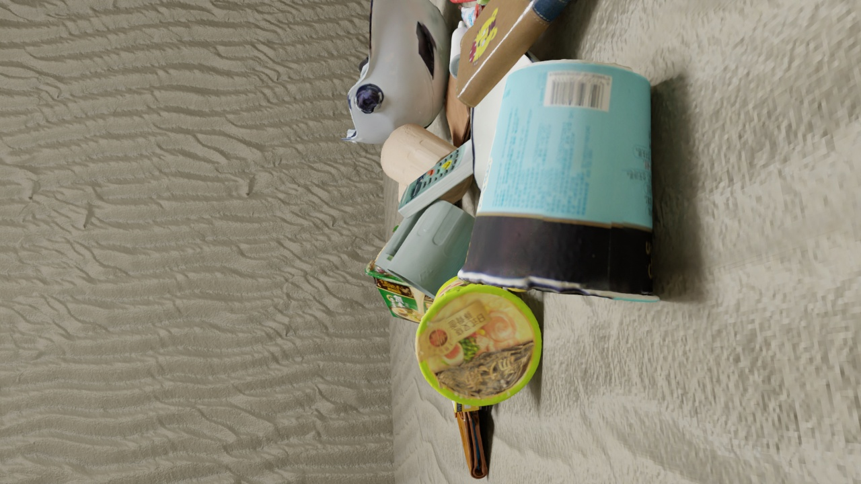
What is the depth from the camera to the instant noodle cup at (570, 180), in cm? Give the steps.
Edges: (561, 60), (561, 293)
Actual size across the line of sight ≈ 13.1 cm
Apparent size = 293 - 60 = 233 px
Focal length ≈ 620 px
Distance from the camera = focal length × actual size / apparent size = 620 × 13.1 / 233 = 34.9 cm
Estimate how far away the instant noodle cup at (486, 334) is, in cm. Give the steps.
Edges: (478, 284), (478, 407)
Actual size across the line of sight ≈ 12.0 cm
Apparent size = 407 - 284 = 123 px
Distance from the camera = focal length × actual size / apparent size = 620 × 12.0 / 123 = 60.5 cm
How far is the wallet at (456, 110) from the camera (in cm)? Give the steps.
Edges: (454, 76), (454, 145)
Actual size across the line of sight ≈ 9.6 cm
Apparent size = 145 - 76 = 69 px
Distance from the camera = focal length × actual size / apparent size = 620 × 9.6 / 69 = 86.3 cm
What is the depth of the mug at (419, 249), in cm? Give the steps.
Edges: (454, 205), (406, 283)
Actual size across the line of sight ≈ 11.3 cm
Apparent size = √((454 - 406)² + (283 - 205)²) = 92 px
Distance from the camera = focal length × actual size / apparent size = 620 × 11.3 / 92 = 76.2 cm
